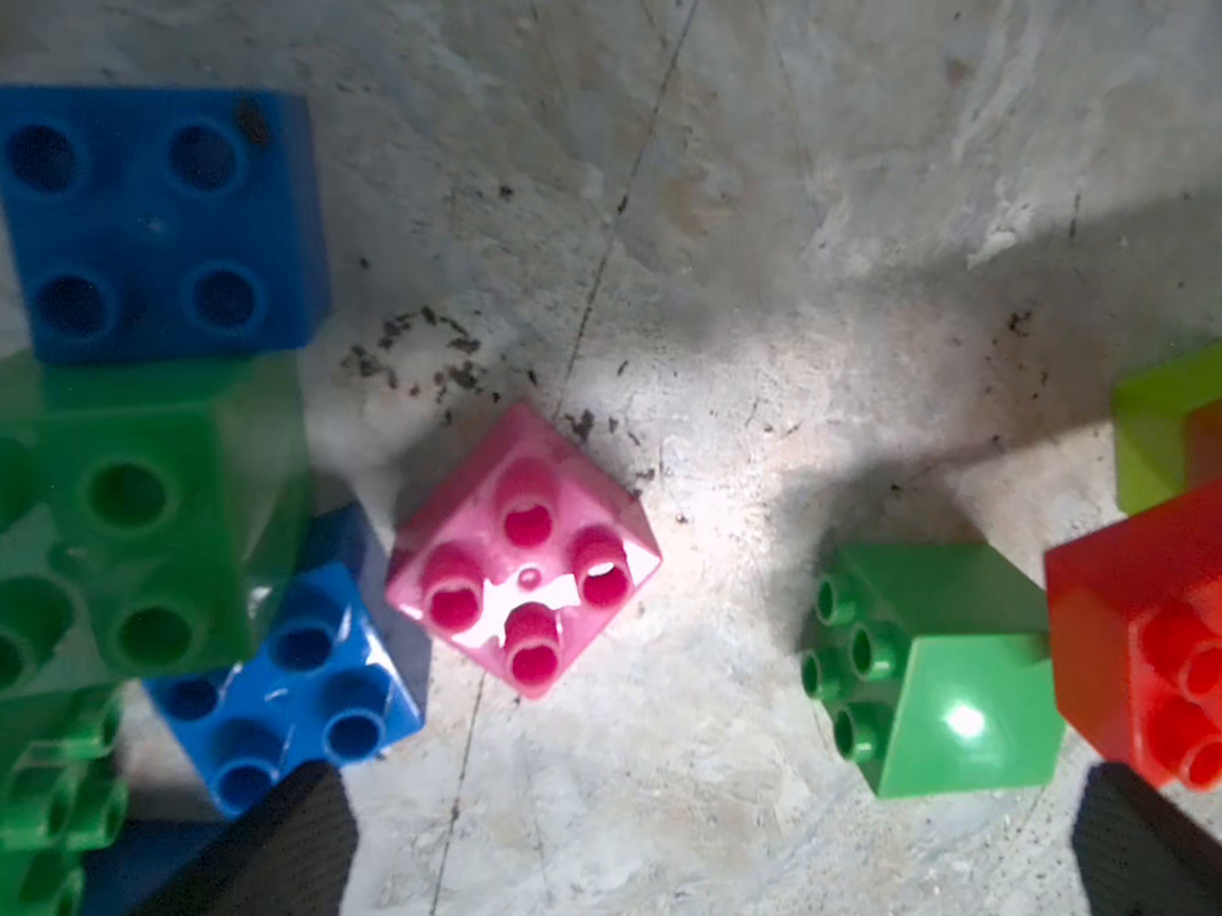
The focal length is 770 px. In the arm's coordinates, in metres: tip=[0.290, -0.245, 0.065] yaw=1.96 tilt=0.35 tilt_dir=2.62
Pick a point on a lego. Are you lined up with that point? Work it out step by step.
Lego: at (524, 552)
Where the gripper would land: (648, 599)
Error right in the picture ~ -0.020 m
Error up in the picture ~ 0.015 m
Picture right, in the arm's axes = (cos(yaw), sin(yaw)) = (cos(1.96), sin(1.96)) = (-0.379, 0.925)
Picture up, in the arm's axes = (-sin(yaw), cos(yaw)) = (-0.925, -0.379)
Move = error right * picture right + error up * picture up = -0.020 * (-0.379, 0.925) + 0.015 * (-0.925, -0.379) = (-0.006, -0.024) m
Target = tip + move = (0.290, -0.245) + (-0.006, -0.024) = (0.284, -0.269) m
Length of the move = sqrt((-0.006)**2 + (-0.024)**2) = 0.025 m
Lined up (within 0.02 m)? 0.025 >= 0.02, so no
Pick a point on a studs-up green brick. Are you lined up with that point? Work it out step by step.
Studs-up green brick: at (927, 666)
Where the gripper would land: (648, 599)
Error right in the picture ~ 0.048 m
Error up in the picture ~ -0.013 m
Picture right, in the arm's axes = (cos(yaw), sin(yaw)) = (cos(1.96), sin(1.96)) = (-0.379, 0.925)
Picture up, in the arm's axes = (-sin(yaw), cos(yaw)) = (-0.925, -0.379)
Move = error right * picture right + error up * picture up = 0.048 * (-0.379, 0.925) + (-0.013) * (-0.925, -0.379) = (-0.006, 0.049) m
Target = tip + move = (0.290, -0.245) + (-0.006, 0.049) = (0.284, -0.196) m
Length of the move = sqrt((-0.006)**2 + 0.049**2) = 0.049 m
Lined up (within 0.02 m)? 0.049 >= 0.02, so no
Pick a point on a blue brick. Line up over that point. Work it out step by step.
Blue brick: at (159, 185)
Where the gripper would land: (648, 599)
Error right in the picture ~ -0.062 m
Error up in the picture ~ 0.069 m
Picture right, in the arm's axes = (cos(yaw), sin(yaw)) = (cos(1.96), sin(1.96)) = (-0.379, 0.925)
Picture up, in the arm's axes = (-sin(yaw), cos(yaw)) = (-0.925, -0.379)
Move = error right * picture right + error up * picture up = -0.062 * (-0.379, 0.925) + 0.069 * (-0.925, -0.379) = (-0.040, -0.084) m
Target = tip + move = (0.290, -0.245) + (-0.040, -0.084) = (0.250, -0.329) m
Length of the move = sqrt((-0.040)**2 + (-0.084)**2) = 0.093 m
Lined up already (within 0.02 m)? 0.093 >= 0.02, so no
